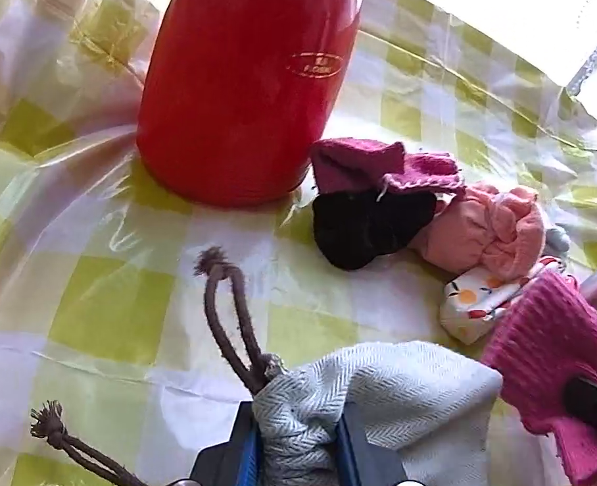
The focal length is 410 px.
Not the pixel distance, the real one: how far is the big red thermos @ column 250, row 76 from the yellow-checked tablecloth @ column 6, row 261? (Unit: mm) approximately 171 mm
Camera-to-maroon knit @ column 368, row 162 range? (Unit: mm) approximately 268 mm
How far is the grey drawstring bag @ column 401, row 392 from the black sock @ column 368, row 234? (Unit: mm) approximately 171 mm
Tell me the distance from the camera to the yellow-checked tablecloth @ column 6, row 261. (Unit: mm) approximately 178 mm
